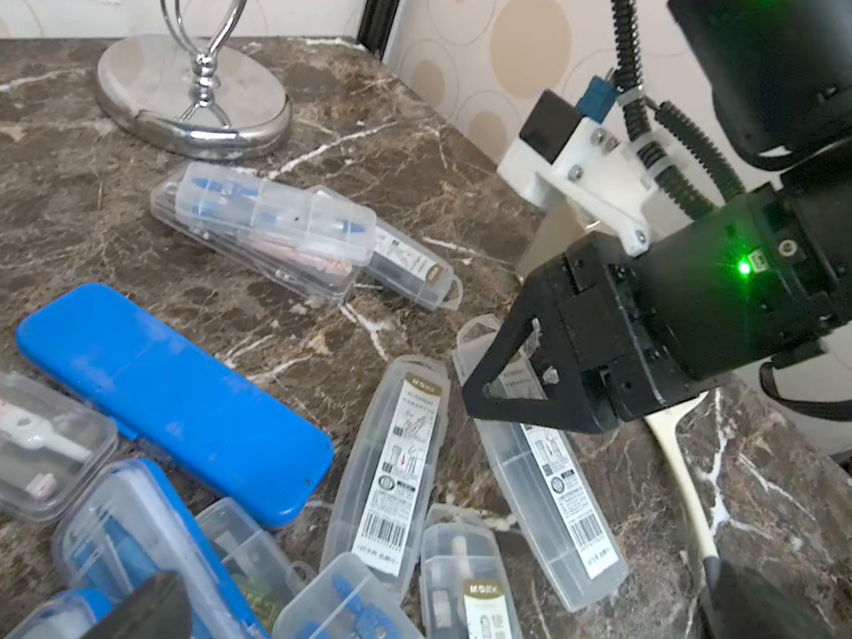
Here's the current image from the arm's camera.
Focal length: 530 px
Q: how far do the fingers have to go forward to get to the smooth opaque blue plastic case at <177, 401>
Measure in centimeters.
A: 14.4 cm forward.
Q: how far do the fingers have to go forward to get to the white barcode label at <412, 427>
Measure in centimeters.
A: 17.2 cm forward.
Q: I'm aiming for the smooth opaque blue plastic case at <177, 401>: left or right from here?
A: Left!
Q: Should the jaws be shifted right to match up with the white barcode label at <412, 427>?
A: no
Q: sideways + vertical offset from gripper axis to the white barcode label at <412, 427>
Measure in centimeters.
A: 2.1 cm left; 10.5 cm down.
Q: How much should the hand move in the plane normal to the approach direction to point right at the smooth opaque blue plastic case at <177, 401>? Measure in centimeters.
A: 13.1 cm left; 6.7 cm down.
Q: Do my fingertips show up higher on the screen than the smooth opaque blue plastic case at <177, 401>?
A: No.
